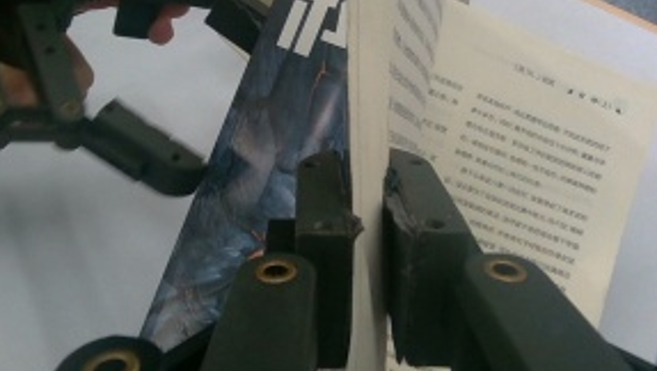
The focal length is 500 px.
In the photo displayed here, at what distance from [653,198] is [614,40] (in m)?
0.157

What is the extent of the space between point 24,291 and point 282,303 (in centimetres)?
29.3

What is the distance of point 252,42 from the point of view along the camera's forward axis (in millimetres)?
227

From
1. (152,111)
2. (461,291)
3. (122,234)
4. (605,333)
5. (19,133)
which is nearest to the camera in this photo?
(461,291)

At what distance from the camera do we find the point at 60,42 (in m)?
0.168

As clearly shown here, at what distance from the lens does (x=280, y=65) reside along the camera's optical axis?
15.0 centimetres

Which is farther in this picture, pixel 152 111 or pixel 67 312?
pixel 152 111

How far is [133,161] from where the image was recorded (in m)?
0.164

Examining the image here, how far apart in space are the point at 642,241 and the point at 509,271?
258 millimetres

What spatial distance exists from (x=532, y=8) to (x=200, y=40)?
0.963 ft

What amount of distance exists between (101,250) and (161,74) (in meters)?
0.174

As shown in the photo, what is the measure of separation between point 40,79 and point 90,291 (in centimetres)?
16.7

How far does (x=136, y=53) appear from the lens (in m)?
0.438

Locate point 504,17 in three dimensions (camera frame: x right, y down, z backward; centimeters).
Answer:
(15.0, -14.4, -42.1)

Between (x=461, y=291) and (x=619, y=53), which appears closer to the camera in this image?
(x=461, y=291)

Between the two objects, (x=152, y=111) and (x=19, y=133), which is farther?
(x=152, y=111)

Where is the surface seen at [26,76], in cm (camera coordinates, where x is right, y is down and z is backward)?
(-10.5, -3.8, -16.7)

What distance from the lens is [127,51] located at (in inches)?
17.37

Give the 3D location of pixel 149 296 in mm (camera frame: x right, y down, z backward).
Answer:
(-102, 63, -283)

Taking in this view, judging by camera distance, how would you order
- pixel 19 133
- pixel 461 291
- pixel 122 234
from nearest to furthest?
pixel 461 291
pixel 19 133
pixel 122 234

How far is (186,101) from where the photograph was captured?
1.275ft

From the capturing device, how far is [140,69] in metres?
0.423

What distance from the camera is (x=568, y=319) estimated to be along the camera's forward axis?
0.059m
